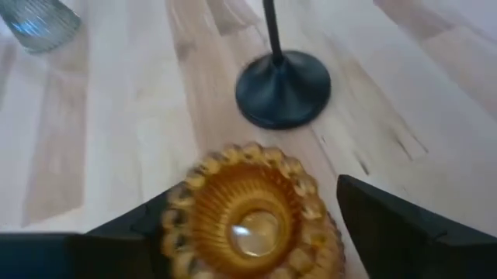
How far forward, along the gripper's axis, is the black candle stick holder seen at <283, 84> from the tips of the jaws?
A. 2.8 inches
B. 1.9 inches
A
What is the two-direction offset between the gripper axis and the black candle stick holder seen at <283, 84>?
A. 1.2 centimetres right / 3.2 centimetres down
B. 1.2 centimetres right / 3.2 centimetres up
B
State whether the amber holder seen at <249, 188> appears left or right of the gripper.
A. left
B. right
A
